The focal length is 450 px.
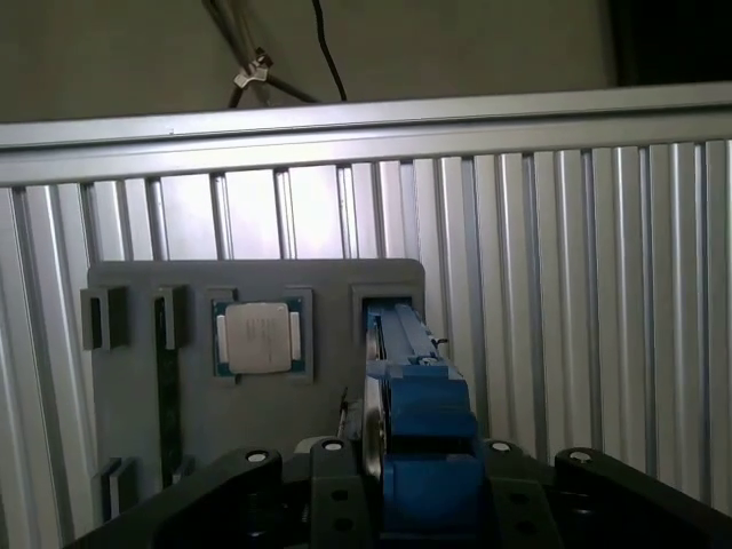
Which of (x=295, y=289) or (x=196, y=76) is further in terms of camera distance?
(x=196, y=76)

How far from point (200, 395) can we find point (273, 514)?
203 mm

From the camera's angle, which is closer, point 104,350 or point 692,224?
point 104,350

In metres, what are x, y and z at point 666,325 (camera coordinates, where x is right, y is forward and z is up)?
(0.206, 0.307, -0.033)

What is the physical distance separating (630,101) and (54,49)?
118.6cm

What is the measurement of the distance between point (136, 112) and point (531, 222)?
1003 millimetres

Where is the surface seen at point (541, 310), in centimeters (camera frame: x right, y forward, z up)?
(11.6, 29.9, -2.2)

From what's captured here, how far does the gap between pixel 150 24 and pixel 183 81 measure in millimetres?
147

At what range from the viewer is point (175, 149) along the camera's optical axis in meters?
0.276

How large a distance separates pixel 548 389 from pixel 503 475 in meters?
0.234

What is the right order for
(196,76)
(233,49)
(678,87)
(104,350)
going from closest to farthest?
(104,350), (678,87), (233,49), (196,76)

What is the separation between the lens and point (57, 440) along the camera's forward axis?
0.283 m

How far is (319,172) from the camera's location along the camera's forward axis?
0.283 m

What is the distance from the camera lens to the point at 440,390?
0.357 ft

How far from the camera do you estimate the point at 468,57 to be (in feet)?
3.429

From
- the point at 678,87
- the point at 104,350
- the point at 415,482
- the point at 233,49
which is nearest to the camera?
the point at 415,482

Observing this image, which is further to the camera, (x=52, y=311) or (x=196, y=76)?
(x=196, y=76)

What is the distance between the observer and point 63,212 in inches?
10.76

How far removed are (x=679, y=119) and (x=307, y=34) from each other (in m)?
0.910

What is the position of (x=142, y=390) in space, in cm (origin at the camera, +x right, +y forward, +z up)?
(-14.0, 27.5, -7.0)

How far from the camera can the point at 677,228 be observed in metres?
0.303

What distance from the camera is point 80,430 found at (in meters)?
0.283

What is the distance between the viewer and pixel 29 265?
0.276 m
